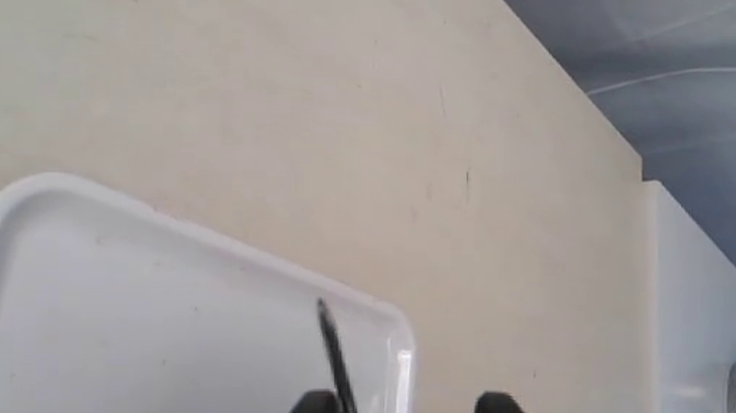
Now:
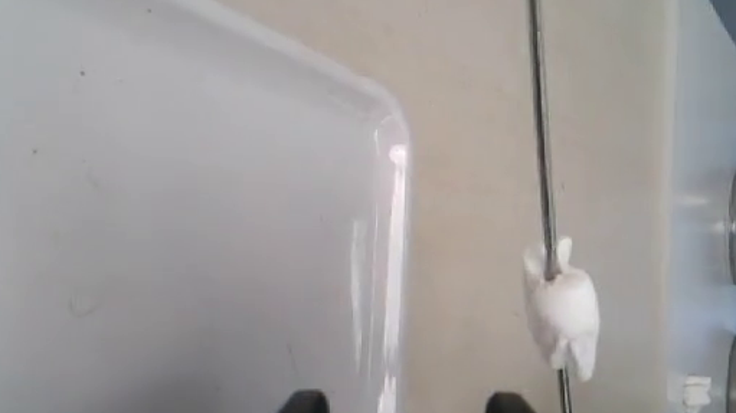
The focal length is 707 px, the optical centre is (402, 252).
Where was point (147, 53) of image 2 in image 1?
[235, 295]
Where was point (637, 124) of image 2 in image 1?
[622, 325]
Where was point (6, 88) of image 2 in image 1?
[151, 323]
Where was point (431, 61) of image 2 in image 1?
[435, 283]
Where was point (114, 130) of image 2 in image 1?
[210, 347]
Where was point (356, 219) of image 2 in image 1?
[370, 408]
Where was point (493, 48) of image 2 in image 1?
[486, 269]
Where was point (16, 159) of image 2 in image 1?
[150, 368]
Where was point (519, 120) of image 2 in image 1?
[509, 325]
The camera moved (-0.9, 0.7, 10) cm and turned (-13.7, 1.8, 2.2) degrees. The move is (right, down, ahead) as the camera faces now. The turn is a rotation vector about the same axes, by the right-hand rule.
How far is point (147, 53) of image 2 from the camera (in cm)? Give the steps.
Same point in image 1: (235, 295)
Lens distortion: small
Corrected for the turn = (235, 295) rotated by (13.7, -1.8, -2.2) degrees = (207, 131)
Disparity in y = 131 - 53 = 78 px
Pixels from centre = 131 - 252 = -121 px
Depth = (focal length * move down - pixels from centre * move ahead) / disparity = (707 * 0.7 - (-121) * 10) / 78 = (494.9 - (-1210)) / 78 = 1704.9 / 78 = 21.9 cm
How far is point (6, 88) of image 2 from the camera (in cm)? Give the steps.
Same point in image 1: (151, 323)
Lens distortion: small
Corrected for the turn = (151, 323) rotated by (13.7, -1.8, -2.2) degrees = (124, 163)
Disparity in x = 124 - 6 = 118 px
Pixels from centre = 124 - 402 = -278 px
Depth = (focal length * move right - pixels from centre * move ahead) / disparity = (707 * (-0.9) - (-278) * 10) / 118 = (-636.3 - (-2780)) / 118 = 2143.7 / 118 = 18.2 cm
